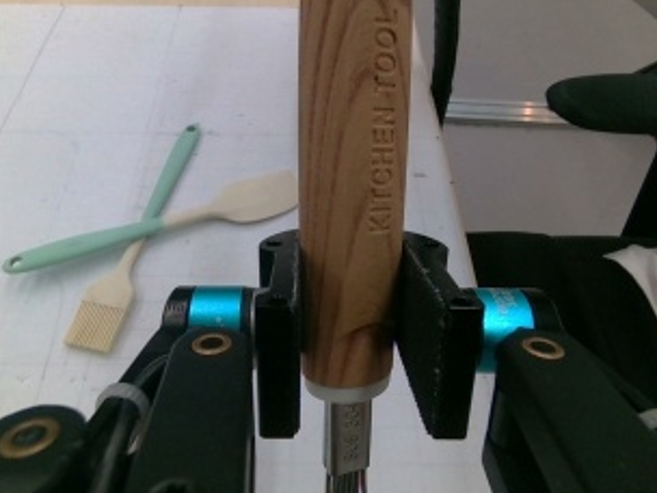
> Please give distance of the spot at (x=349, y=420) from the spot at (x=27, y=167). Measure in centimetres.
37.6cm.
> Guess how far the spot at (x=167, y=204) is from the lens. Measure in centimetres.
34.8cm.
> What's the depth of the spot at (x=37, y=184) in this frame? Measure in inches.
13.8in.
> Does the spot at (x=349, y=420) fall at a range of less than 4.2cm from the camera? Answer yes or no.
No.
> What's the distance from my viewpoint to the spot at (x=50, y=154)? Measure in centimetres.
36.8cm.
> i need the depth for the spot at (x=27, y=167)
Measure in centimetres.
35.9cm.
